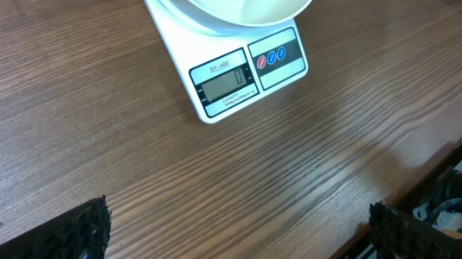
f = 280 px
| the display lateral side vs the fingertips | Left |
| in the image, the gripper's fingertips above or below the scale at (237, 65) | Below |
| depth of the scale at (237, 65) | 30 cm |
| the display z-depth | 30 cm |
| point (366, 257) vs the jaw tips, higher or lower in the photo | Lower |
